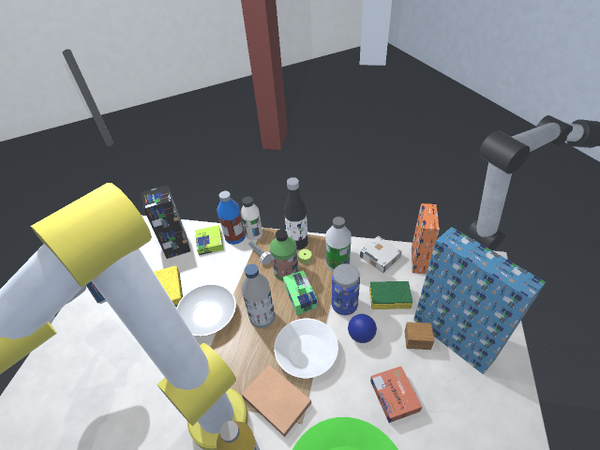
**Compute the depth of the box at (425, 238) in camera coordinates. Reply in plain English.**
Approximately 96.6 cm.

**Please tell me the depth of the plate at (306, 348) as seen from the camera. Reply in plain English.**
The camera is 92.6 cm from the plate at (306, 348).

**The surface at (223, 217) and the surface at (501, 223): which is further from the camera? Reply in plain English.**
The surface at (501, 223), it's more distant.

